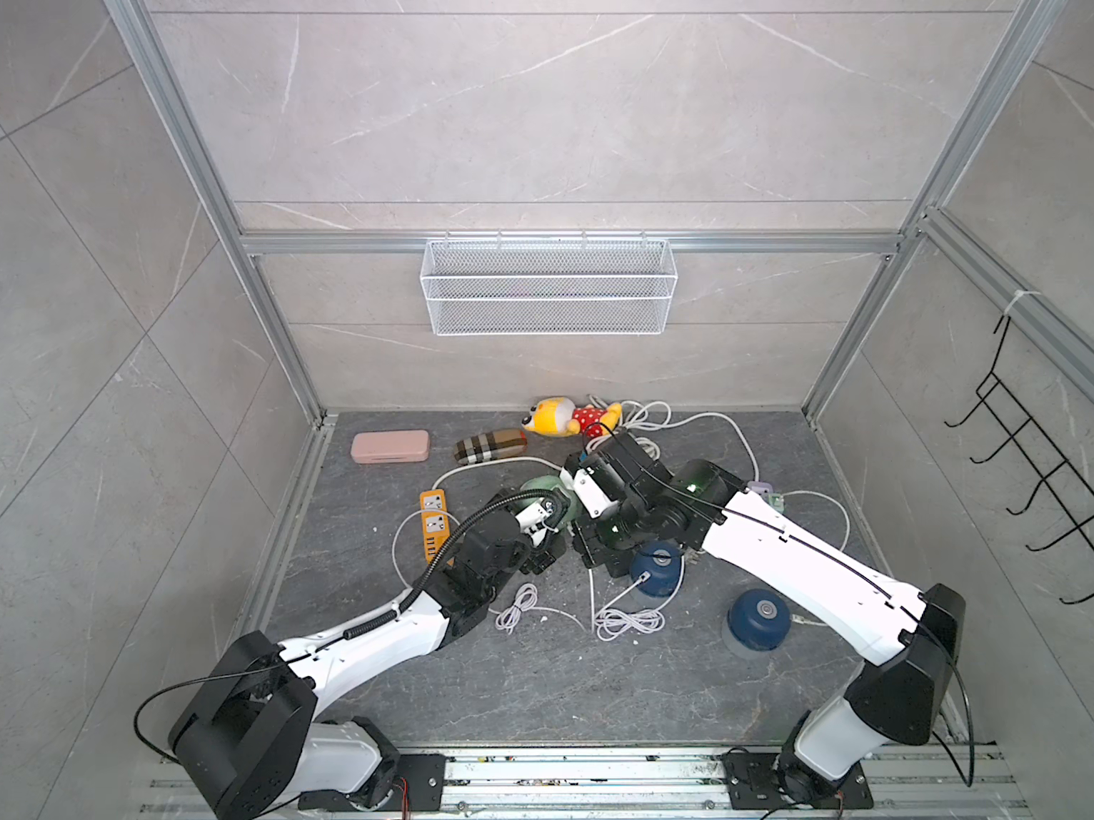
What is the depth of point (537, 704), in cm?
82.6
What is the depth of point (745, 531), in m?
0.490
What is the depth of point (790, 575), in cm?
47.5
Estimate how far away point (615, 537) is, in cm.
63.5
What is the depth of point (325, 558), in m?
0.991
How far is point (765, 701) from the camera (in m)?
0.830
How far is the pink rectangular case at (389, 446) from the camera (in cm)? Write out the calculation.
Edge pixels: (350, 446), (428, 446)
Actual size: about 17.0 cm
Apparent size = 428 - 350 = 78 px
Focal length: about 520 px
Depth = focal length * actual size / apparent size = 520 * 17.0 / 78 = 113.3 cm
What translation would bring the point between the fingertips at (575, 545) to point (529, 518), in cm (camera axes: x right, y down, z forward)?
-6.7, -4.3, -3.0
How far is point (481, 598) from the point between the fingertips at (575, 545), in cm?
17.7
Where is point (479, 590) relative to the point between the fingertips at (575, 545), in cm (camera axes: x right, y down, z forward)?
-12.6, 3.5, -12.0
